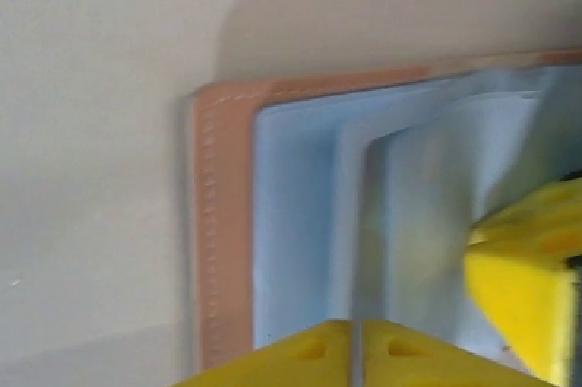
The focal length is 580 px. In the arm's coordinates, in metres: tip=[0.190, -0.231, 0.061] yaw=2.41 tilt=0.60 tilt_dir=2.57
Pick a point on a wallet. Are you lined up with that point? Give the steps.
Wallet: at (338, 187)
Going straight down, the gripper lands at: (247, 238)
Error right in the picture ≈ 0.023 m
Error up in the picture ≈ 0.007 m
Picture right, in the arm's axes = (cos(yaw), sin(yaw)) = (cos(2.41), sin(2.41)) = (-0.744, 0.668)
Picture up, in the arm's axes = (-sin(yaw), cos(yaw)) = (-0.668, -0.744)
Move = error right · picture right + error up · picture up = 0.023 · (-0.744, 0.668) + 0.007 · (-0.668, -0.744) = (-0.022, 0.010) m
New position = tip + move = (0.190, -0.231) + (-0.022, 0.010) = (0.168, -0.221) m
Length of the move = √((-0.022)² + 0.010²) = 0.024 m
Lined up (within 0.02 m)? 0.024 ≥ 0.02, so no
